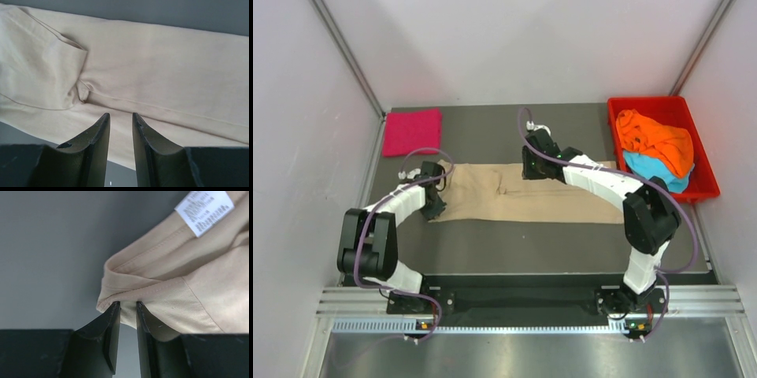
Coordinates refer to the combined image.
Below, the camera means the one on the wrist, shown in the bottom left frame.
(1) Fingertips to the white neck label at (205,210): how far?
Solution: I'd put it at 0.100 meters.
